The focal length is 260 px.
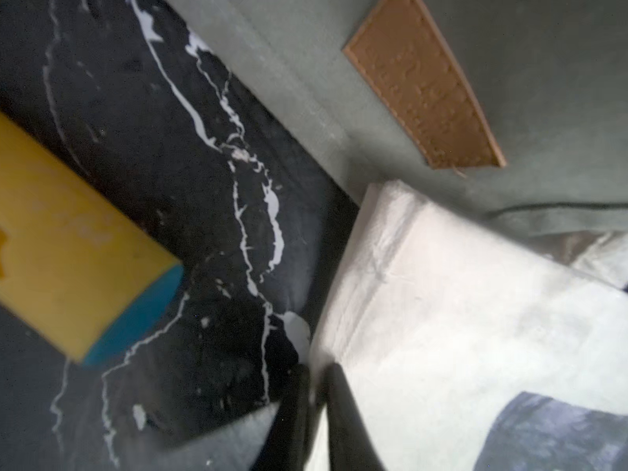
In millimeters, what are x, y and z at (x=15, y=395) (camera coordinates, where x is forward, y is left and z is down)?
(76, 83, 42)

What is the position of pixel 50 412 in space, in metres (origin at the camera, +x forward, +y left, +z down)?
(0.078, 0.076, 0.048)

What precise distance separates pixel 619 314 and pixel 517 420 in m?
0.059

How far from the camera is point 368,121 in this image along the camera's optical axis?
82 millimetres

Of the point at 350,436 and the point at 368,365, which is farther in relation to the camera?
the point at 368,365

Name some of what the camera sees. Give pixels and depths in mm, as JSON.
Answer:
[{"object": "bag", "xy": [480, 325], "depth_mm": 99}]

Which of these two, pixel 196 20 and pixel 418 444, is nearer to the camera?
pixel 196 20

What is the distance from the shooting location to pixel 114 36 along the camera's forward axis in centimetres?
7.3

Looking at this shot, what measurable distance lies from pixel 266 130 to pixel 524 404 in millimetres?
153

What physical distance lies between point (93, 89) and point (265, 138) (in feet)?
0.155

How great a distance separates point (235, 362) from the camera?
0.090 m

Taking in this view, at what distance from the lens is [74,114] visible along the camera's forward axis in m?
0.072

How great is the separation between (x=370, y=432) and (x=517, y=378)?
0.216ft

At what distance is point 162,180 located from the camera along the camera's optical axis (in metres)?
0.079

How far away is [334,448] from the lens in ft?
0.225

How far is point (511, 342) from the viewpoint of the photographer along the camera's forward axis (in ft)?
0.338

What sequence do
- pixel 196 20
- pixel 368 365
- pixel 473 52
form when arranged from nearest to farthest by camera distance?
pixel 473 52 → pixel 196 20 → pixel 368 365

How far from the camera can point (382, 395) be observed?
10.3cm
